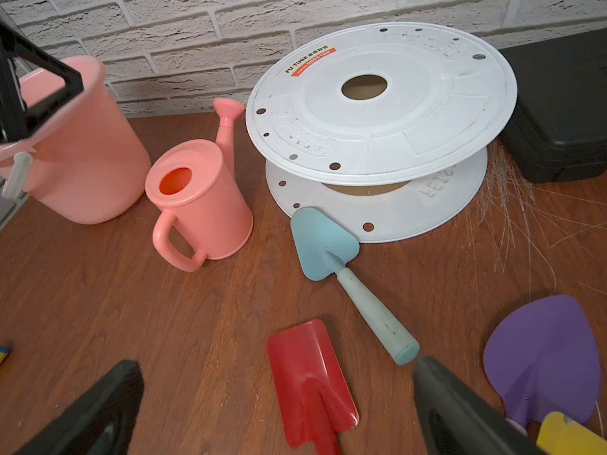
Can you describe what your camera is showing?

A brown wood-grain surface holds small colourful garden tools, pink watering containers, a large white spool and a black case in front of a white brick-patterned wall.

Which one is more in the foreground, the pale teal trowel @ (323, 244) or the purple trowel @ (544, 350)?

Of the purple trowel @ (544, 350) and the pale teal trowel @ (323, 244), the one nearer the lens is the purple trowel.

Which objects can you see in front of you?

I can see a pink watering can, a larger pink container, a white spool, a black case, and red, light blue and purple hand tools.

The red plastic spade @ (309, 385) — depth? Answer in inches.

Looking through the camera, the red plastic spade @ (309, 385) is about 11.0 in away.

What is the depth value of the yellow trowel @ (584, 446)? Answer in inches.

The distance between the lens and the yellow trowel @ (584, 446) is 8.8 in.

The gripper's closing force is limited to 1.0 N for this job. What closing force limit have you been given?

1.0 N

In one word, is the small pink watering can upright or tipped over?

Upright

